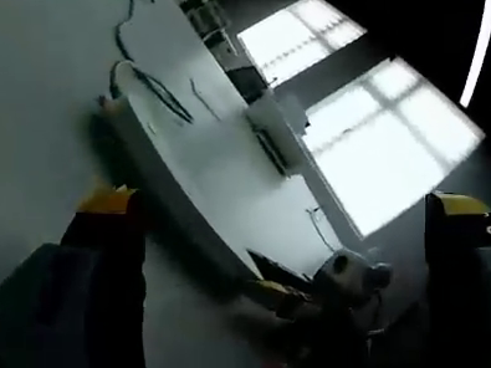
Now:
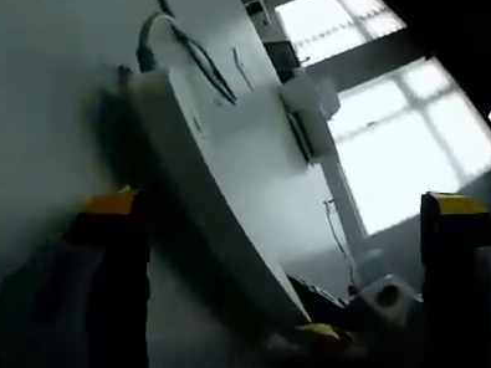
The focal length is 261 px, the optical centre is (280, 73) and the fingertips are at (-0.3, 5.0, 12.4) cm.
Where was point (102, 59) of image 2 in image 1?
[84, 89]
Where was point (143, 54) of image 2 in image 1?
[113, 89]
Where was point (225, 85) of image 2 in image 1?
[180, 106]
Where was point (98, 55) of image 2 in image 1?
[78, 86]
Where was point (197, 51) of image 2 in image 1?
[154, 84]
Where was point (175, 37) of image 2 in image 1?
[136, 76]
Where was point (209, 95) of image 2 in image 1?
[165, 114]
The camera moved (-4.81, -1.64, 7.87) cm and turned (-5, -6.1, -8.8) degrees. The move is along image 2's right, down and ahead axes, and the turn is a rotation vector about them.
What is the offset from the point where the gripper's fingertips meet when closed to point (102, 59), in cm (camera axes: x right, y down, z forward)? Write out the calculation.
Match in image 1: (84, 89)
Lens distortion: too large to triangulate
Depth by eye ≈ 13.6 cm
Right of the camera ≈ -11.2 cm
Down from the camera ≈ -0.9 cm
Offset = (right, down, depth) - fingertips = (-11.2, -0.9, 13.6) - (-0.3, 5.0, 12.4) = (-10.9, -5.9, 1.2) cm
Between the fingers? no
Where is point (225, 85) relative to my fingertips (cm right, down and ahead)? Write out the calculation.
Match in image 1: (180, 106)
Lens distortion: too large to triangulate
Depth by eye ≈ 37.3 cm
Right of the camera ≈ -8.0 cm
Down from the camera ≈ 1.6 cm
Offset = (right, down, depth) - fingertips = (-8.0, 1.6, 37.3) - (-0.3, 5.0, 12.4) = (-7.7, -3.4, 24.9) cm
Between the fingers? no
